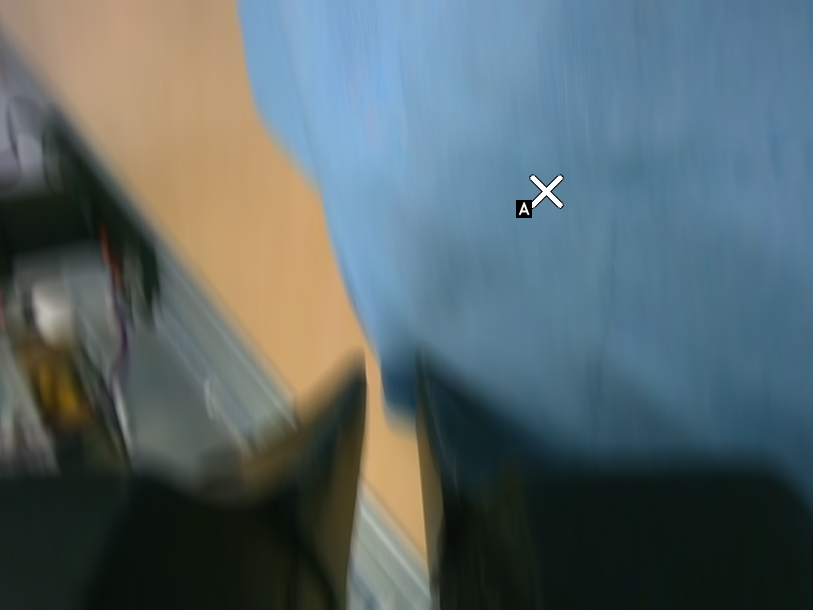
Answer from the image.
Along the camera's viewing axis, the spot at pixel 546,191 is 3.8 inches out.
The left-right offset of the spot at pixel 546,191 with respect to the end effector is 1.3 inches to the right.
